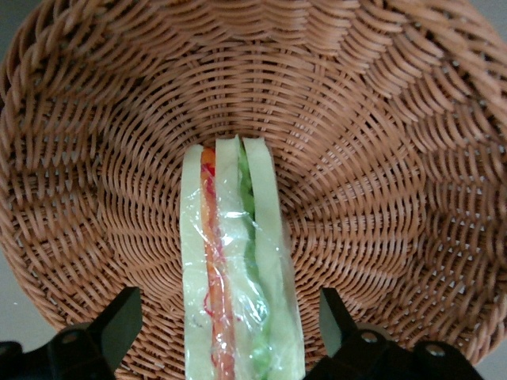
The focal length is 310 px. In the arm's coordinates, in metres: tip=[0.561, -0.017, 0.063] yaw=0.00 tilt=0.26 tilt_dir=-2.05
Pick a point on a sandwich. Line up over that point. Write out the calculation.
Sandwich: at (238, 270)
Where the gripper would land: (232, 292)
Offset right in the picture: about 0.007 m
Offset up in the picture: about 0.027 m
Picture right, in the arm's axes = (cos(yaw), sin(yaw)) = (cos(0.00), sin(0.00)) = (1.000, 0.000)
Picture up, in the arm's axes = (-sin(yaw), cos(yaw)) = (0.000, 1.000)
Move = offset right * picture right + offset up * picture up = 0.007 * (1.000, 0.000) + 0.027 * (0.000, 1.000) = (0.007, 0.027) m
Target = tip + move = (0.561, -0.017) + (0.007, 0.027) = (0.568, 0.010) m
Distance to move = sqrt(0.007^2 + 0.027^2) = 0.028 m
Lined up before moving (within 0.02 m)? 0.028 >= 0.02, so no
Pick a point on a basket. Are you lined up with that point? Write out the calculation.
Basket: at (380, 157)
Where the gripper would land: (232, 292)
Offset right in the picture: about 0.079 m
Offset up in the picture: about 0.063 m
Picture right, in the arm's axes = (cos(yaw), sin(yaw)) = (cos(0.00), sin(0.00)) = (1.000, 0.000)
Picture up, in the arm's axes = (-sin(yaw), cos(yaw)) = (0.000, 1.000)
Move = offset right * picture right + offset up * picture up = 0.079 * (1.000, 0.000) + 0.063 * (0.000, 1.000) = (0.079, 0.063) m
Target = tip + move = (0.561, -0.017) + (0.079, 0.063) = (0.640, 0.046) m
Distance to move = sqrt(0.079^2 + 0.063^2) = 0.101 m
Lined up (within 0.02 m)? 0.101 >= 0.02, so no
